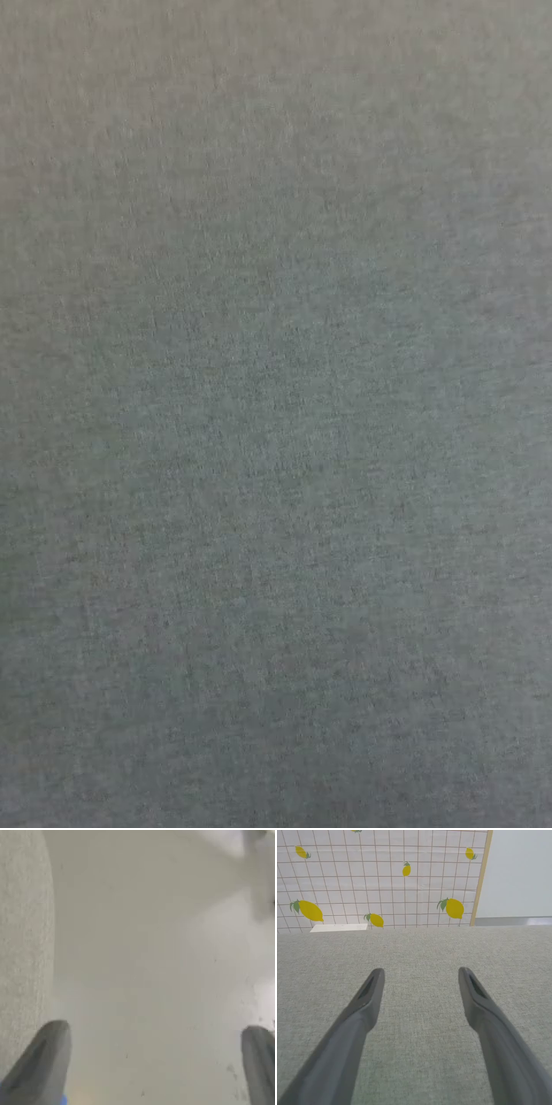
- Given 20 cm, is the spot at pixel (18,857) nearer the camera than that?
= No
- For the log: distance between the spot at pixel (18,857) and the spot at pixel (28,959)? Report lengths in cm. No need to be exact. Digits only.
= 8
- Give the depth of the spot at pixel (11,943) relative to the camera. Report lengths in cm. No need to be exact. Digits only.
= 28
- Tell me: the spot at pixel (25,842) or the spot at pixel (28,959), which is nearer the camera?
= spot at pixel (28,959)
